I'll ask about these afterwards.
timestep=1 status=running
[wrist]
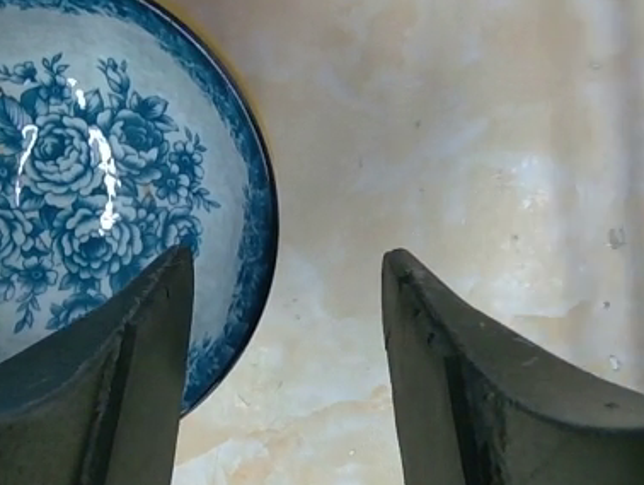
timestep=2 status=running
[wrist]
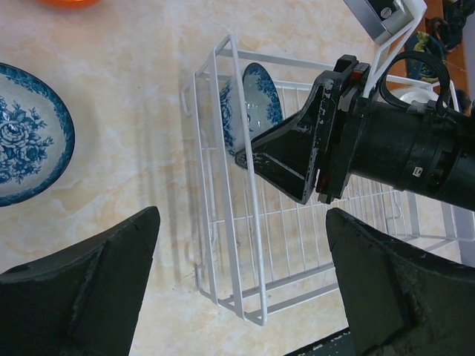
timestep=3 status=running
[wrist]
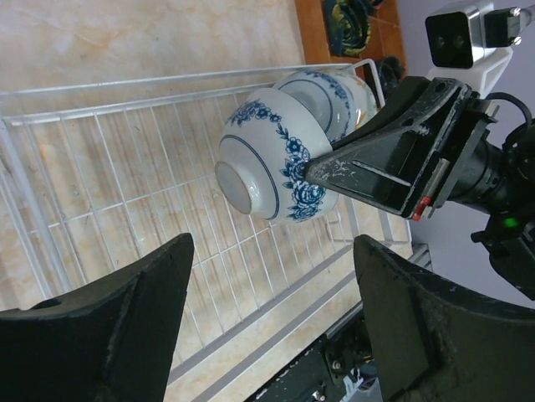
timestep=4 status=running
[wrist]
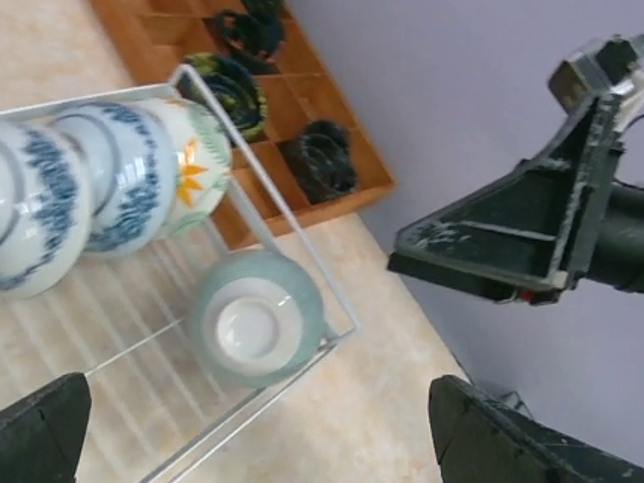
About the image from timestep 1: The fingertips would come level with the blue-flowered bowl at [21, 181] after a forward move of 4.3 cm.
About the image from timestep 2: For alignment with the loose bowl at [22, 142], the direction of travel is left.
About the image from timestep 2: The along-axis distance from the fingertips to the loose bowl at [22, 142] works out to 11.9 cm.
